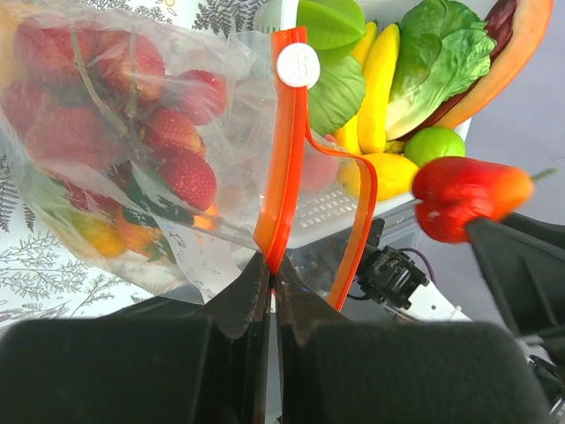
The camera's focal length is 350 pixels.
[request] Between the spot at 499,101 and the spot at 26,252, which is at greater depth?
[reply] The spot at 499,101
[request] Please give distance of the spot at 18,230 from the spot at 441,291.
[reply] About 840 mm
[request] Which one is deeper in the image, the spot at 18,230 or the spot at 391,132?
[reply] The spot at 391,132
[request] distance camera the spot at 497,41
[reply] About 412 mm
